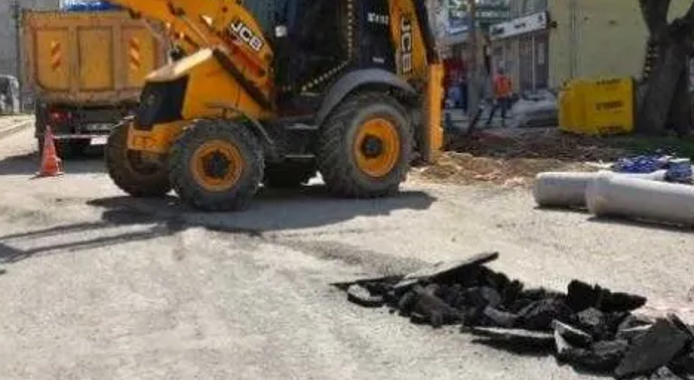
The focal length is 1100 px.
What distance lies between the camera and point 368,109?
13.1 m

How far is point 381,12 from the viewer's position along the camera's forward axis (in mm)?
13544

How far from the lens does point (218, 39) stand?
1273cm

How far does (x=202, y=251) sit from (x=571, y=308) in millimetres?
3974

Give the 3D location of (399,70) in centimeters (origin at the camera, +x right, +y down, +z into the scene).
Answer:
(66, -151, 1389)

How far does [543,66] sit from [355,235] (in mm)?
26509

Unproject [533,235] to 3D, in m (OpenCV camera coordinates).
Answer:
(1.82, 0.44, 10.88)

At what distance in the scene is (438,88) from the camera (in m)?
14.1

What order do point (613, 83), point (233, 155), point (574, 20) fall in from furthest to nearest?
point (574, 20)
point (613, 83)
point (233, 155)

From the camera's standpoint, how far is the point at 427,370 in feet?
19.9

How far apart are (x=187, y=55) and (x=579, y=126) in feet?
50.8

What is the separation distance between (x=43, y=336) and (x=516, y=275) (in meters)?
3.81

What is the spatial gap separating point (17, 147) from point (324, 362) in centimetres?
2056

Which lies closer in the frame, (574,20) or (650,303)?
(650,303)

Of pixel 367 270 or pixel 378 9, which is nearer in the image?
pixel 367 270

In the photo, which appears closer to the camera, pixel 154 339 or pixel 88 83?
pixel 154 339

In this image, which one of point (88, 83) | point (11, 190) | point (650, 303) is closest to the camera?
point (650, 303)

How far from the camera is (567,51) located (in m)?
34.3

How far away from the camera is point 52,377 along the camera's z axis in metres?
5.95

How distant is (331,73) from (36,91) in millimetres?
9413

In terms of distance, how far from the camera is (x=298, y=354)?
21.0 ft

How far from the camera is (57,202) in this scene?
13.6 metres

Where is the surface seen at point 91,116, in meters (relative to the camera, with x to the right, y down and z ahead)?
(-4.87, -1.40, 20.79)
